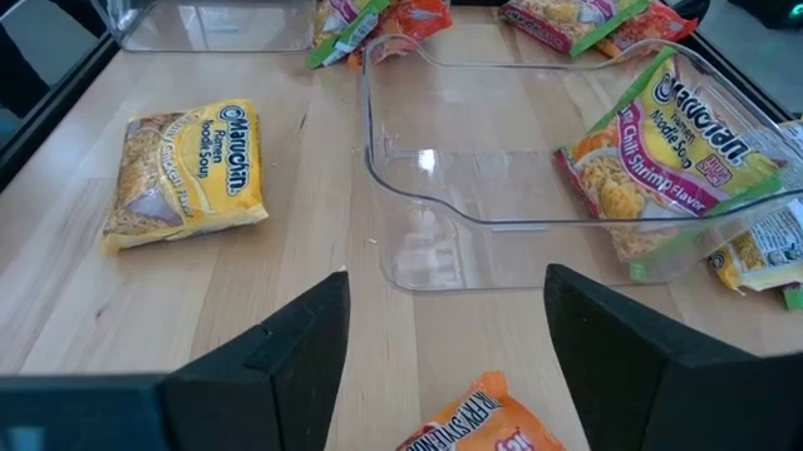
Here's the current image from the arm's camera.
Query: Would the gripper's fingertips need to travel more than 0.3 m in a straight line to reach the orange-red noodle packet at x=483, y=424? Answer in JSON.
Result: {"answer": false}
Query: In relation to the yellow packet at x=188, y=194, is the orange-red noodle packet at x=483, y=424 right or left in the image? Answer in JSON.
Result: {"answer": "right"}
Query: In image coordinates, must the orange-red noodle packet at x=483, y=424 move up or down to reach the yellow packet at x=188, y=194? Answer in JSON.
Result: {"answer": "up"}
